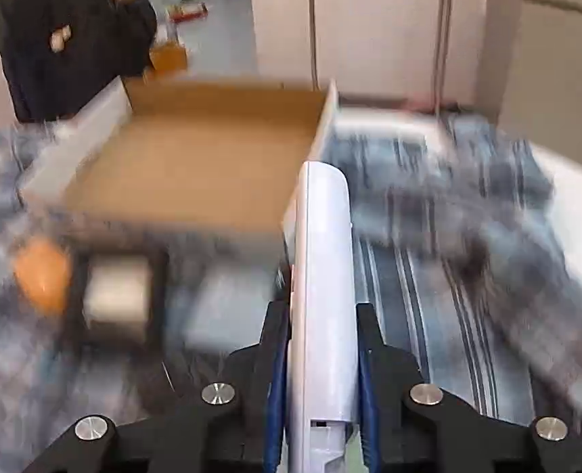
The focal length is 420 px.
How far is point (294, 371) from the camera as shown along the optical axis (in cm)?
9.2

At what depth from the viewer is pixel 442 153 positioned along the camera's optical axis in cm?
35.5

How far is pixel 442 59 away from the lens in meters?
1.281

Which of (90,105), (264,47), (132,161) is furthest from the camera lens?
(264,47)

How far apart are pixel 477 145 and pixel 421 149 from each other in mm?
52

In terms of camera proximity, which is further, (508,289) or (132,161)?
(132,161)

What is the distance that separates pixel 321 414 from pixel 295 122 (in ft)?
1.089

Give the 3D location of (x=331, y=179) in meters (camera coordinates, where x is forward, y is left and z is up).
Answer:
(0.127, -0.013, 0.018)

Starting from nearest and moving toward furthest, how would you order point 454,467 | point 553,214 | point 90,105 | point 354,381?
point 454,467
point 354,381
point 553,214
point 90,105

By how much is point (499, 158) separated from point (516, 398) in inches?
7.37

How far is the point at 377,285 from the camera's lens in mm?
268

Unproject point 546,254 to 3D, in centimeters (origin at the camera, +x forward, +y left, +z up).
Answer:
(21.2, -14.9, -1.3)

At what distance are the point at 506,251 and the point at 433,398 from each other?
17.3 cm

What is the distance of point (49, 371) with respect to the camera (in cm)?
23.4

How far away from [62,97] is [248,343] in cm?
151.4

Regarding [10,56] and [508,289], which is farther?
[10,56]

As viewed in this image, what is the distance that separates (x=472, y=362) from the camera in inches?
8.60

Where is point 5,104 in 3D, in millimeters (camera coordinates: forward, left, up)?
(1655, 1453, 628)

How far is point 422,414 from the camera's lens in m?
0.073

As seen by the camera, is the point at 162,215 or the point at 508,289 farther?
the point at 162,215

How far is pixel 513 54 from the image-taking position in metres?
0.984

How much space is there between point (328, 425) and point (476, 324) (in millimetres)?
183

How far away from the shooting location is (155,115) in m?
0.418
